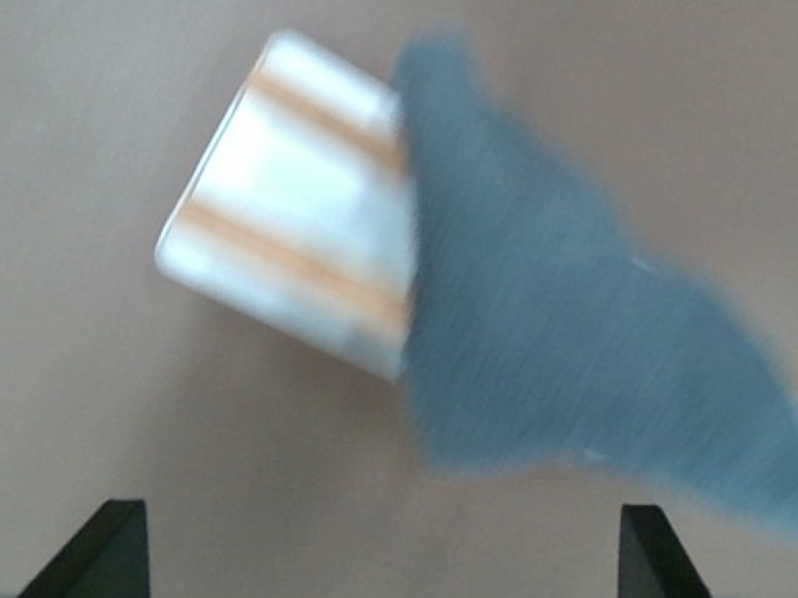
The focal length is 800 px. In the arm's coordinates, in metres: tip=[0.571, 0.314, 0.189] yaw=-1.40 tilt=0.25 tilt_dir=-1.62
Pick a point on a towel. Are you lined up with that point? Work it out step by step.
Towel: at (578, 330)
Where the gripper would land: (310, 304)
Gap right in the image ≈ 0.091 m
Gap up in the image ≈ 0.000 m
Image right, in the arm's axes = (cos(yaw), sin(yaw)) = (cos(-1.40), sin(-1.40)) = (0.170, -0.985)
Image up, in the arm's axes = (-sin(yaw), cos(yaw)) = (0.985, 0.170)
Move = gap right × image right + gap up × image up = 0.091 × (0.170, -0.985) + 0.000 × (0.985, 0.170) = (0.015, -0.090) m
Goal = tip + move = (0.571, 0.314) + (0.015, -0.090) = (0.586, 0.224) m
Distance to move = √(0.015² + (-0.090)²) = 0.091 m
Lined up (within 0.02 m)? 0.091 ≥ 0.02, so no
